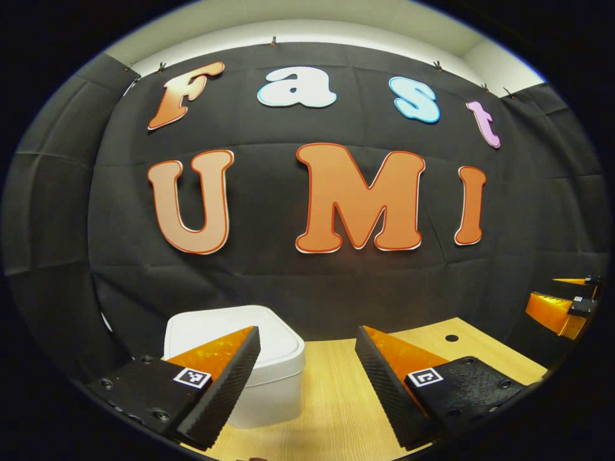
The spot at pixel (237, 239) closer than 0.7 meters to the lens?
Yep
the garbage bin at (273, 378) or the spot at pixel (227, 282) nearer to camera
The garbage bin at (273, 378).
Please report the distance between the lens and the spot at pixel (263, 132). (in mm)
I'd say 517 millimeters.
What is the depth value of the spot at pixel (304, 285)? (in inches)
23.3 inches or so.
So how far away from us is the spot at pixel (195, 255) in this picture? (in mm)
It's 561 millimeters away.
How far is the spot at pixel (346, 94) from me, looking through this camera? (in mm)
Its depth is about 500 millimeters.
